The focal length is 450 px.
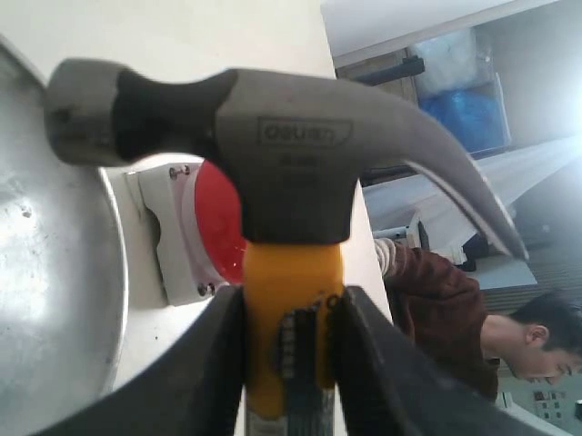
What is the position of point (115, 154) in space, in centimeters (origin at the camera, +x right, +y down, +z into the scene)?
(-3.5, -0.9, 9.1)

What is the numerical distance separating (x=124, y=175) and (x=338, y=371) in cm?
19.0

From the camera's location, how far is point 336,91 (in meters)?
0.09

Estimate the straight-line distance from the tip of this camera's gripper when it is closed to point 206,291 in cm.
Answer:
15.5

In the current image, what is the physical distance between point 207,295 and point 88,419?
207mm

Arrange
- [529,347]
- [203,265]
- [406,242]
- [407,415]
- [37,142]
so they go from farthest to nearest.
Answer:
[406,242] > [529,347] > [203,265] > [37,142] > [407,415]

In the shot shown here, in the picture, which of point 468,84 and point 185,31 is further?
point 468,84

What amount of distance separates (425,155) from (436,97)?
340.5 cm

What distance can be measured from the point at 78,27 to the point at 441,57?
332.4 centimetres

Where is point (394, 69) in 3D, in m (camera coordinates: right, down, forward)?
(0.504, -0.618, 2.164)

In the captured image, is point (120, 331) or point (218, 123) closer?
point (218, 123)

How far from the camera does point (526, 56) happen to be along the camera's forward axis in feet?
9.90

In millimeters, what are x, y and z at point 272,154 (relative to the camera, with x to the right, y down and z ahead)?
(-4, -9, 92)

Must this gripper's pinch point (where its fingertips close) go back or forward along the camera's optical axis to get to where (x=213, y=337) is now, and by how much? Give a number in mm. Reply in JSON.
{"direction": "back", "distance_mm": 33}

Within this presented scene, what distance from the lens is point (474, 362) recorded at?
1.15m

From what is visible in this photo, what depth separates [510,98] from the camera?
305.5 centimetres

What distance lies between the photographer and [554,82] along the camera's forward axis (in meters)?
2.94

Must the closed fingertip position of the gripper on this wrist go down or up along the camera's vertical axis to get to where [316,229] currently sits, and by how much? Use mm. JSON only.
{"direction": "up", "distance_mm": 25}

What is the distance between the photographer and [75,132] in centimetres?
8.7

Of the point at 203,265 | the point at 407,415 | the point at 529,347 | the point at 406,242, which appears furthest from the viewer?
the point at 406,242

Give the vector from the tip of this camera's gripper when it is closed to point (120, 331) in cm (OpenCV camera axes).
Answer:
(-8.1, 3.1, 9.2)

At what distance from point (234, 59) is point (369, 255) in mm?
503

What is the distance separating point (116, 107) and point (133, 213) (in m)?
0.18

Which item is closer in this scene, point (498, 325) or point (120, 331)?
point (120, 331)

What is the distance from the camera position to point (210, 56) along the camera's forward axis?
0.38 metres

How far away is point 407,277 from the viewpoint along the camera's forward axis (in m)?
1.27

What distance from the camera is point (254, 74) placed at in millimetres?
94
